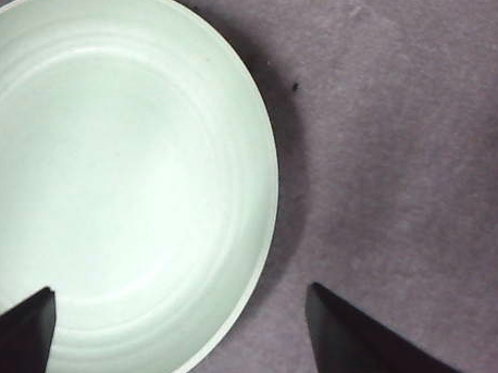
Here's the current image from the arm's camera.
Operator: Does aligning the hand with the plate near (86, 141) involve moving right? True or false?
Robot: false
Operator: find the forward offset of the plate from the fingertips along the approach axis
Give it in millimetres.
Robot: 143 mm
